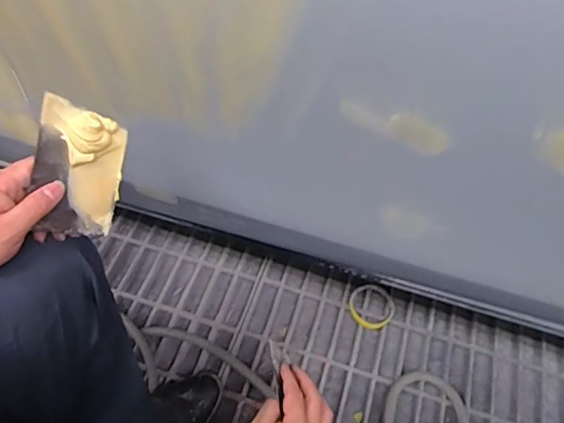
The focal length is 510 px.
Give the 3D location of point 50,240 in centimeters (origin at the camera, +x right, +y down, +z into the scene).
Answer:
(-21.1, 2.7, 46.3)

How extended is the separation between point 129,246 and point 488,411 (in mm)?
700

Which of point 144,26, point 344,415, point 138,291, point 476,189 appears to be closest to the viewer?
point 144,26

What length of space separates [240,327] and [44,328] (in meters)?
0.503

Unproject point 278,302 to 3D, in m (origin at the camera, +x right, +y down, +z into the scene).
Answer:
(-0.007, 0.168, 0.954)

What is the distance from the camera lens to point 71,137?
43.1 centimetres

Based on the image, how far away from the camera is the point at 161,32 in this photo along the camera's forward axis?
425mm

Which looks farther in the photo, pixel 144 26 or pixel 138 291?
pixel 138 291

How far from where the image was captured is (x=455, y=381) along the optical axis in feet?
2.977

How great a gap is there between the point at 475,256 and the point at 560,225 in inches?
3.59

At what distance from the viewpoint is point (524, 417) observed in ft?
2.757

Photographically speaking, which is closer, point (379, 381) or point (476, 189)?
point (476, 189)

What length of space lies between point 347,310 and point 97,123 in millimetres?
635

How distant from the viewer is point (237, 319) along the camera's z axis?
3.061 ft

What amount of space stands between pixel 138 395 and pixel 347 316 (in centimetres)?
41.6

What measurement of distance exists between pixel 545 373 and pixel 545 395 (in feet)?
0.118

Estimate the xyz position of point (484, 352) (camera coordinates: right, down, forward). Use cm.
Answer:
(35.4, 24.6, 91.3)

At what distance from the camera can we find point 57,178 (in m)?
0.437

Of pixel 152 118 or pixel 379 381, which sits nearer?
pixel 152 118

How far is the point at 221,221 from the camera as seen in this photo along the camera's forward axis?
0.642 metres

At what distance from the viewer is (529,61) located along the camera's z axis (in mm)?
362

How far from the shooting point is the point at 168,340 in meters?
0.893

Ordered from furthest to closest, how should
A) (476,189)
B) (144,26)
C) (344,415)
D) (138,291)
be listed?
(138,291) → (344,415) → (476,189) → (144,26)
